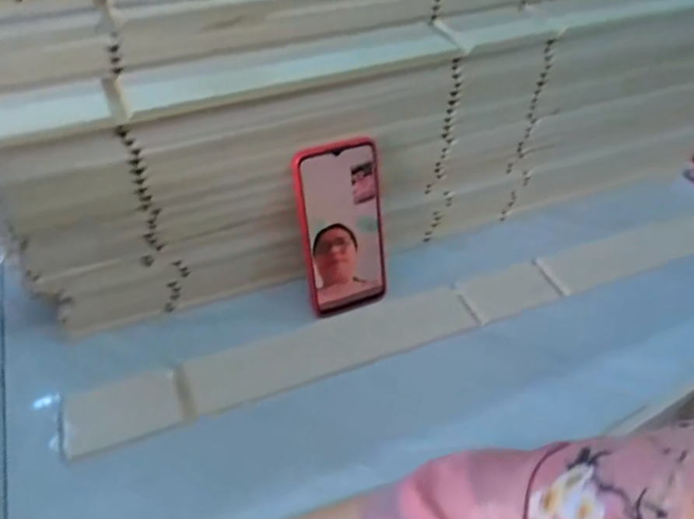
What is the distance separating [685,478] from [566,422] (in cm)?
32.2

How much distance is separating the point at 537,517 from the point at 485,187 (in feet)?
1.483

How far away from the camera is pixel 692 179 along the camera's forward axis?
2.459ft

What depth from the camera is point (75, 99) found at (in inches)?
16.66

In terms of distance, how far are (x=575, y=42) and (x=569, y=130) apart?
0.103 meters

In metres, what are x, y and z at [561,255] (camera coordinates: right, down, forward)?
(0.244, -0.005, 0.672)

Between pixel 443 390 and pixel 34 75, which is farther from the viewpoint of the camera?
pixel 443 390

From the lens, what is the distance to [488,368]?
1.764 ft

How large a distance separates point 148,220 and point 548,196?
1.452ft

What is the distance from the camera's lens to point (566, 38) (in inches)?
21.21

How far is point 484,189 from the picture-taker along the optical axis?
0.639 meters

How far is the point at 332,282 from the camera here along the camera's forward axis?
0.558 metres

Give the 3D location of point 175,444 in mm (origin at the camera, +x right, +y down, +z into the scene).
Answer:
(-135, 147, 466)

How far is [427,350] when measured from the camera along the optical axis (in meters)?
0.542

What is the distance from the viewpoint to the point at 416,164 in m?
0.569

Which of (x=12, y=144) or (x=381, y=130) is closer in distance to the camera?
(x=12, y=144)

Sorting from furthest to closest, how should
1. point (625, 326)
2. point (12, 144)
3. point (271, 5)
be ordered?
point (625, 326)
point (271, 5)
point (12, 144)

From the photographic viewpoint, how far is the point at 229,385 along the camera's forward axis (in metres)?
0.508

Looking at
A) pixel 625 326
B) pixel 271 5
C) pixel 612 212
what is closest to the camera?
pixel 271 5

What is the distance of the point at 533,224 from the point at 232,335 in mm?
358

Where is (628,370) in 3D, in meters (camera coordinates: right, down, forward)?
(0.258, 0.102, 0.541)

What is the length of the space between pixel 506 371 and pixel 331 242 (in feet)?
0.648

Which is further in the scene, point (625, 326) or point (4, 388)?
point (625, 326)
